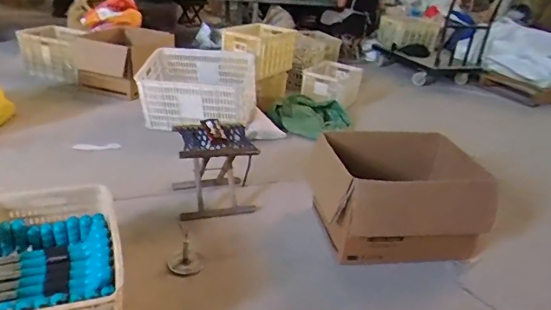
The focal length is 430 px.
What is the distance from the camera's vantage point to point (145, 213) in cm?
180.2

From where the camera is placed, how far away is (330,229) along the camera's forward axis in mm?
1602

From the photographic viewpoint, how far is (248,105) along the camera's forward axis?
2568mm

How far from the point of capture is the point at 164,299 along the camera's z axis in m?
1.415

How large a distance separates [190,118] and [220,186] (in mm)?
751

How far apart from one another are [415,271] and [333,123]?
1427 mm

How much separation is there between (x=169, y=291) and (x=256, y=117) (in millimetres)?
1424

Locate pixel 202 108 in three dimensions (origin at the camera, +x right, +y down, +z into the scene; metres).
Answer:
(-0.422, -0.270, 2.458)

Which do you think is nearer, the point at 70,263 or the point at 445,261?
the point at 70,263

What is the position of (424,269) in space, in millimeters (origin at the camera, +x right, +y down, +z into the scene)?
(576, 442, 1649)

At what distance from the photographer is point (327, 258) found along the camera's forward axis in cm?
171.2

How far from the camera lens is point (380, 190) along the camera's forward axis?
4.652 ft

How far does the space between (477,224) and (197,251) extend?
104.1 cm

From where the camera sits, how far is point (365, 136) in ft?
5.926

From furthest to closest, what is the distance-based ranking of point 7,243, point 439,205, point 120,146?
point 120,146 > point 439,205 > point 7,243

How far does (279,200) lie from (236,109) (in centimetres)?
82.5

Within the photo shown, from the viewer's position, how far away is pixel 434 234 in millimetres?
1558

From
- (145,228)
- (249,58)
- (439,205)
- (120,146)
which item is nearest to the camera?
(439,205)

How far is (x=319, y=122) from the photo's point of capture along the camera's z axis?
285.4 centimetres

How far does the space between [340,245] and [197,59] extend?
172.2cm

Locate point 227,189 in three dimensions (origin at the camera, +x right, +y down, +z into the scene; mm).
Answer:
(-215, 152, 1893)

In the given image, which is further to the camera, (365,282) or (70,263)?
(365,282)

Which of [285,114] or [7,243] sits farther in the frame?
[285,114]
